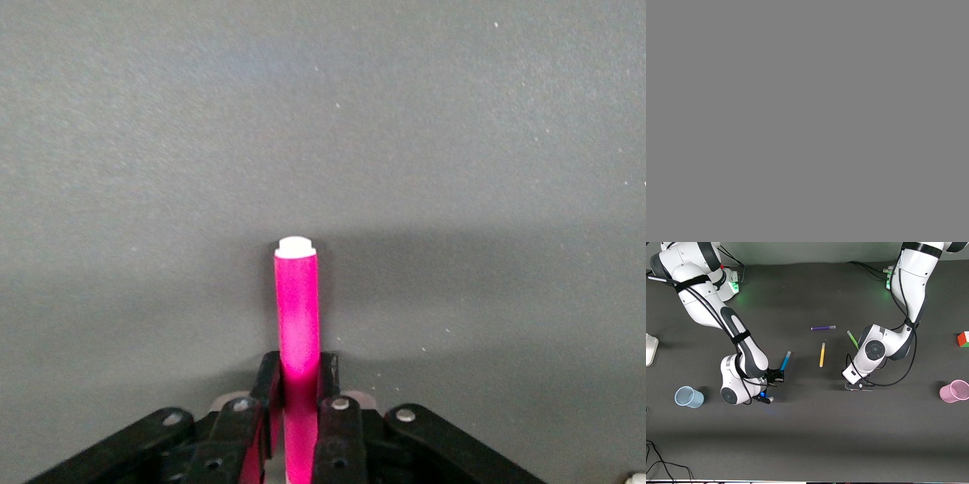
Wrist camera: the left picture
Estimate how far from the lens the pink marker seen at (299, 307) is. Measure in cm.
14.1 cm

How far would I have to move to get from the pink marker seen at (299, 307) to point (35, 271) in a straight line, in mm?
100 mm

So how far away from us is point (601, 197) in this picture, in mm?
160 mm

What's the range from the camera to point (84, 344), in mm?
150 mm

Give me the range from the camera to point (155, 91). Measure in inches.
5.5 in

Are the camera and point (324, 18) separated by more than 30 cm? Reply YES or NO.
NO

